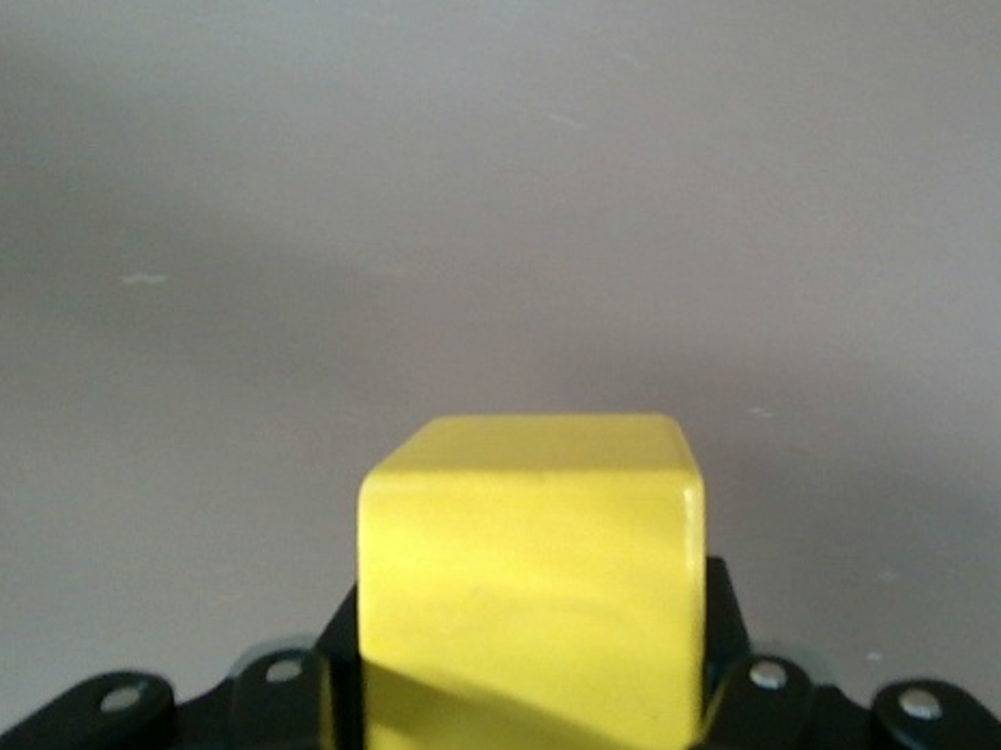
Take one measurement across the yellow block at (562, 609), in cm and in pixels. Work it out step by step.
True size ≈ 5.0 cm
Endpoints: (359, 609), (703, 609)
Size in the image = 703 - 359 = 344 px
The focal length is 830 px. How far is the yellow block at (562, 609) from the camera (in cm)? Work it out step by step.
Distance = focal length × true size / size in the image = 830 × 5.0 / 344 = 12.1 cm
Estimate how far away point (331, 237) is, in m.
0.338
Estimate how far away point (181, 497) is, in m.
0.360
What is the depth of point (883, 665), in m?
0.354
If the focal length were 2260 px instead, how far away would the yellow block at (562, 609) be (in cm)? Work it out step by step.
Distance = focal length × true size / size in the image = 2260 × 5.0 / 344 = 32.8 cm
